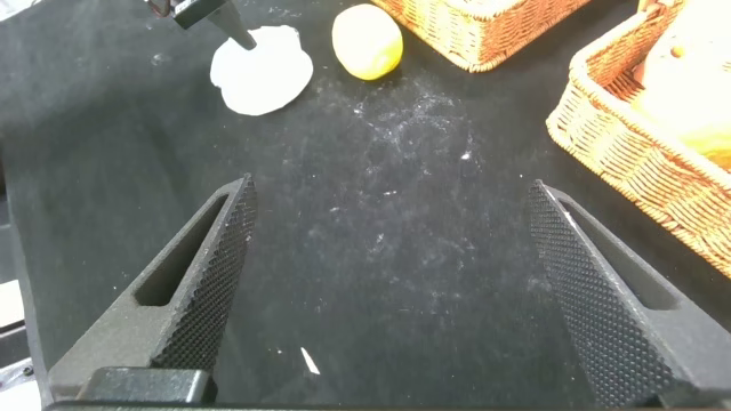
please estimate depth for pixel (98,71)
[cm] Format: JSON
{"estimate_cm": 46.6}
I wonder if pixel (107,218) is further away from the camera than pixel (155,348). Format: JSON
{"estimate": true}
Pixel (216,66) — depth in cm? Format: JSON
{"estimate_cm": 41.6}
